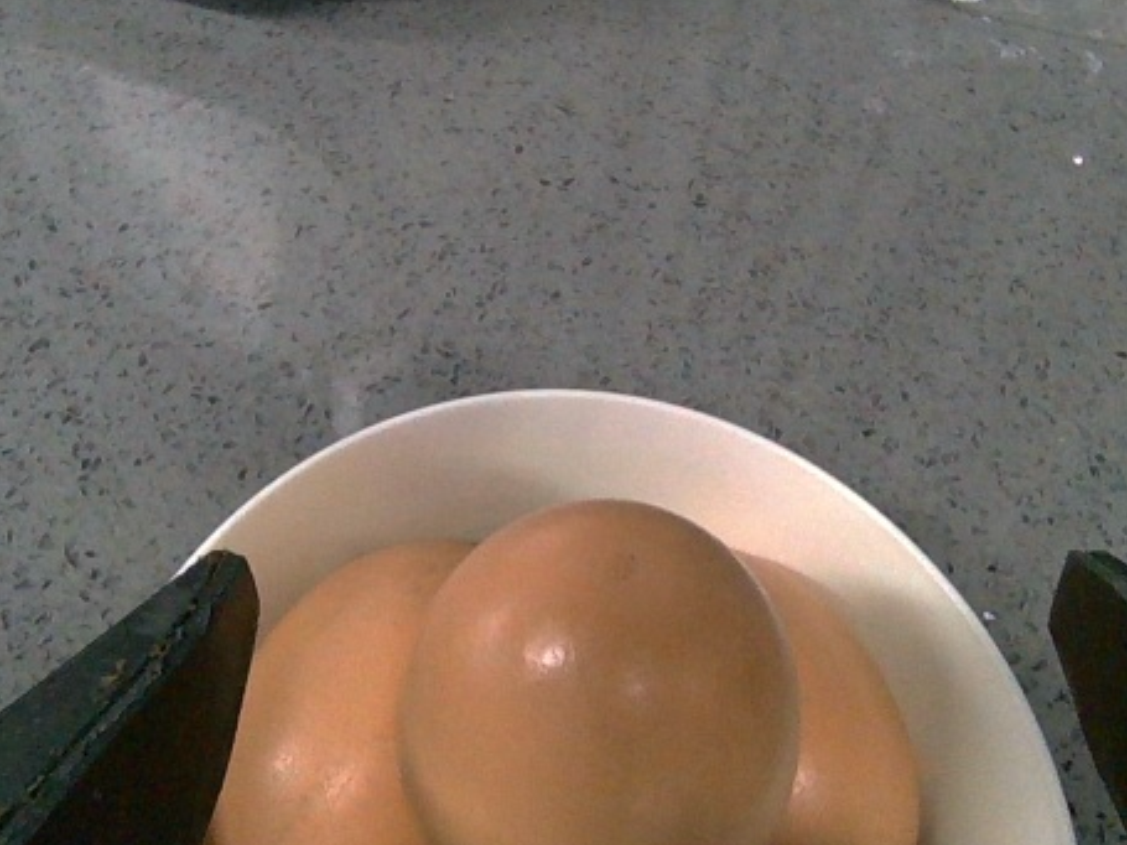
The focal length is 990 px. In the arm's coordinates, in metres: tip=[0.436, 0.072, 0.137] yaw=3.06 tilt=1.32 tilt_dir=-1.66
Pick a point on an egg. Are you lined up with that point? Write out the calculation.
Egg: at (603, 719)
Spot straight below the gripper: (631, 580)
Offset right in the picture ≈ -0.003 m
Offset up in the picture ≈ -0.016 m
Picture right, in the arm's axes = (cos(yaw), sin(yaw)) = (cos(3.06), sin(3.06)) = (-0.997, 0.082)
Picture up, in the arm's axes = (-sin(yaw), cos(yaw)) = (-0.082, -0.997)
Move = offset right × picture right + offset up × picture up = -0.003 × (-0.997, 0.082) + (-0.016) × (-0.082, -0.997) = (0.004, 0.016) m
Target = tip + move = (0.436, 0.072) + (0.004, 0.016) = (0.440, 0.088) m
Length of the move = √(0.004² + 0.016²) = 0.016 m
Lined up (within 0.02 m)? 0.016 < 0.02, so yes
